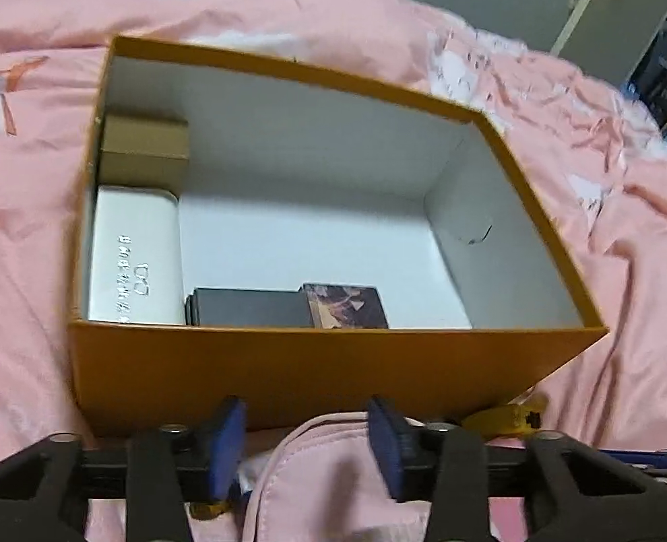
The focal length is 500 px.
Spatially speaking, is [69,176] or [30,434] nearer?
[30,434]

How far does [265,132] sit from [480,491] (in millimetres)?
308

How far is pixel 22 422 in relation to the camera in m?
0.178

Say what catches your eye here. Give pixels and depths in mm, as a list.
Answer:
- orange box (310, 376): 222 mm

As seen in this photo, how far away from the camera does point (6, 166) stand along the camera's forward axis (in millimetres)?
272

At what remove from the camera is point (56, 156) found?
0.976 feet

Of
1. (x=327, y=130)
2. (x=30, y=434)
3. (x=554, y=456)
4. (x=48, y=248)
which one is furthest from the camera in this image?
(x=327, y=130)

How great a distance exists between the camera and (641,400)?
28.2 centimetres

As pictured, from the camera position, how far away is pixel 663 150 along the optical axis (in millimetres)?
677

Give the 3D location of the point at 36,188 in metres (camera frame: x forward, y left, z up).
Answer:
(0.274, 0.187, 0.054)

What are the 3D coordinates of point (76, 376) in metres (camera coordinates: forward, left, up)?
(0.178, 0.102, -0.042)

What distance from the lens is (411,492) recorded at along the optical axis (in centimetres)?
9.4

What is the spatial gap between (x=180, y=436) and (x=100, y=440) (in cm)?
16.3

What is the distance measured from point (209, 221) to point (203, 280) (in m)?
0.051

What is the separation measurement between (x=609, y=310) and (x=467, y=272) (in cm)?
12.0

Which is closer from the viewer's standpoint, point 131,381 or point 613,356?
point 131,381

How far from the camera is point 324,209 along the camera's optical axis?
387 mm

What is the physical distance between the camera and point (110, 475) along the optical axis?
0.269 ft
